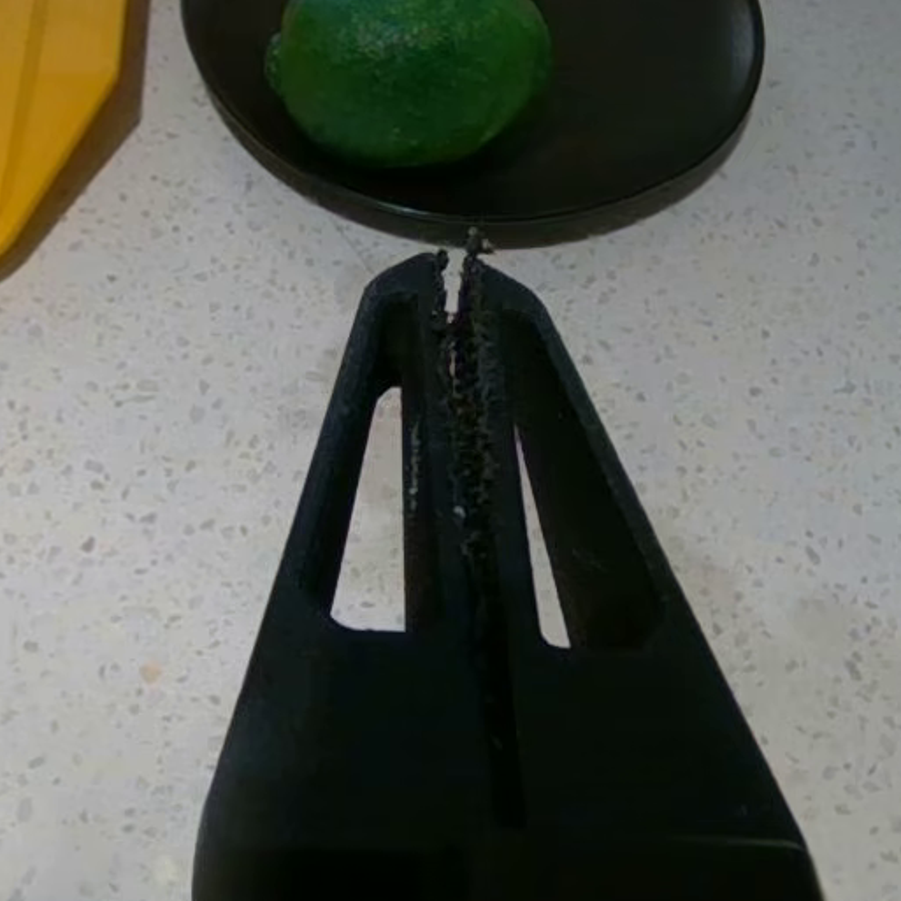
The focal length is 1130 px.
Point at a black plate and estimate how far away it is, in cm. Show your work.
Location: (650, 6)
Endpoints: (185, 27), (761, 27)
Apparent size = 761 − 185 = 576 px
True size ≈ 19.8 cm
Distance from the camera = focal length × true size / apparent size = 1130 × 19.8 / 576 = 38.8 cm
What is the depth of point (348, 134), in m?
0.33
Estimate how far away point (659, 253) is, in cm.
36.0
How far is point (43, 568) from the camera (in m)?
0.30
